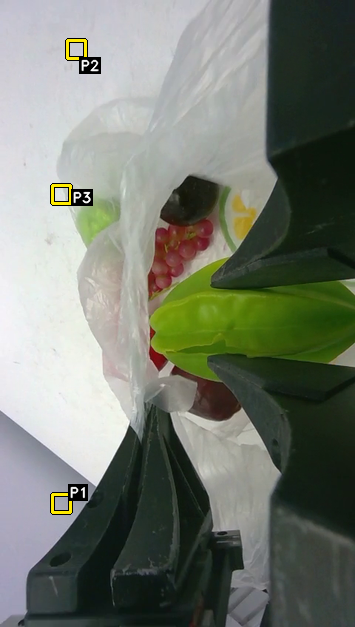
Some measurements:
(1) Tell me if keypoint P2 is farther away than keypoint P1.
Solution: No.
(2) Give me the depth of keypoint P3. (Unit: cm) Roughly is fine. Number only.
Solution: 41
